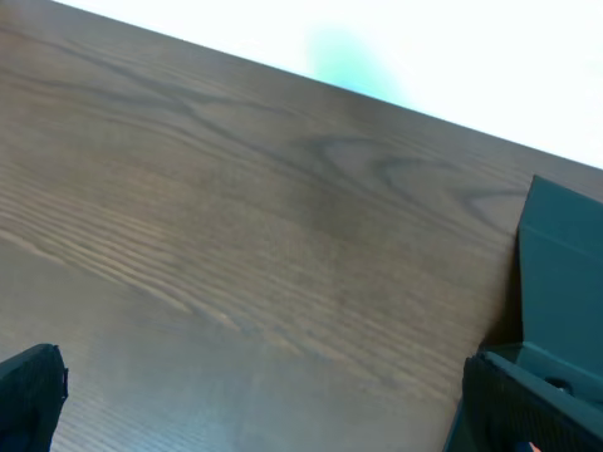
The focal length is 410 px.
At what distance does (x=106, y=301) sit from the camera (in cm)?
44.6

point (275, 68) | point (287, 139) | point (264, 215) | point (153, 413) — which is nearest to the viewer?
point (153, 413)

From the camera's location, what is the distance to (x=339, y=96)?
56.7cm

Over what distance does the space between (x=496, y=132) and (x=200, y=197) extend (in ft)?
1.309

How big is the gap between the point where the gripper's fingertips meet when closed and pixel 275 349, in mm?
369

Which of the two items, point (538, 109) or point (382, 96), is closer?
point (538, 109)

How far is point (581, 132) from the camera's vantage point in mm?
520

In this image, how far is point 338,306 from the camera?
47.0cm

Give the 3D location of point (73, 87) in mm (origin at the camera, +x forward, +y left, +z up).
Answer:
(535, 315, 192)

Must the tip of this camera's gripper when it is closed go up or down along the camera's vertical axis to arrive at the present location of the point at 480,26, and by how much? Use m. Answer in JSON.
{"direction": "up", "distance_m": 0.237}

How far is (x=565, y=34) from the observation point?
41.3 cm

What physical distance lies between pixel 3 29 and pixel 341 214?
0.558m

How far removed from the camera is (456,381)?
45.7 centimetres

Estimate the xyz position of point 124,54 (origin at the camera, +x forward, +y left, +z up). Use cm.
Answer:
(56.0, 25.2, 24.5)

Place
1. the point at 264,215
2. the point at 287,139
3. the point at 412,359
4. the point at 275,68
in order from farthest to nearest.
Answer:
1. the point at 275,68
2. the point at 287,139
3. the point at 264,215
4. the point at 412,359

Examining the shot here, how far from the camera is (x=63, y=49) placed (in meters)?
0.554

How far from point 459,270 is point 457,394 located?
0.454ft

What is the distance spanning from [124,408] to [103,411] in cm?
2.2

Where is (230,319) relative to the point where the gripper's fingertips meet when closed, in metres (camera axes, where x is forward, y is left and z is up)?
(0.359, 0.071, -0.071)

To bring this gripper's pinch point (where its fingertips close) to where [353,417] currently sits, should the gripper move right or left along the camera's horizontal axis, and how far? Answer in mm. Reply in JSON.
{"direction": "right", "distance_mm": 63}

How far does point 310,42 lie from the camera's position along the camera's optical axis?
516mm

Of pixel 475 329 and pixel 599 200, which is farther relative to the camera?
pixel 599 200

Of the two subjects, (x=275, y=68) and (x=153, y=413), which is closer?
(x=153, y=413)

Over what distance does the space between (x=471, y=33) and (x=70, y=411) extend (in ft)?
1.894

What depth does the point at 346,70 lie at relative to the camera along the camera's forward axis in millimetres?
544

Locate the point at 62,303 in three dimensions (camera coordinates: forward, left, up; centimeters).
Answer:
(44.1, 27.3, -8.8)

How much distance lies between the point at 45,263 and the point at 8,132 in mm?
195
